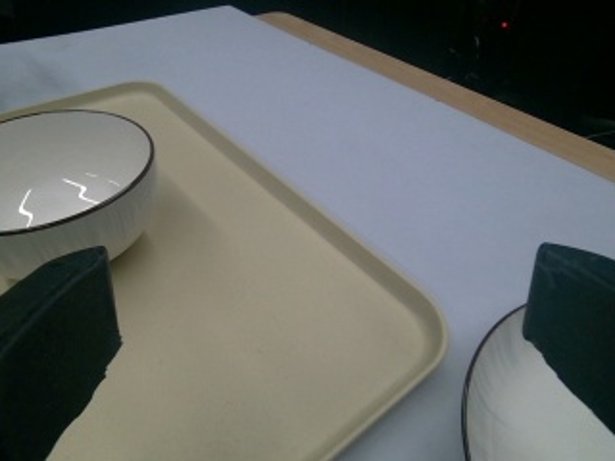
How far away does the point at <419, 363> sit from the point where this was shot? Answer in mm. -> That's 209 mm.
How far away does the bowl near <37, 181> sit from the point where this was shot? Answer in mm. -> That's 244 mm.
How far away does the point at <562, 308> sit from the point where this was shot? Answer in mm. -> That's 80 mm.
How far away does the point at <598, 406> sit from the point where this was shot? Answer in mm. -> That's 76 mm.
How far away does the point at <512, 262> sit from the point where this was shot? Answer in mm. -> That's 274 mm.
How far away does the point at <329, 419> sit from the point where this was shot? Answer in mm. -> That's 186 mm.
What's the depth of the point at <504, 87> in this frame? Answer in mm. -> Somewhere near 1851 mm.
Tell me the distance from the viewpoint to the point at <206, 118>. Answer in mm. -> About 358 mm.
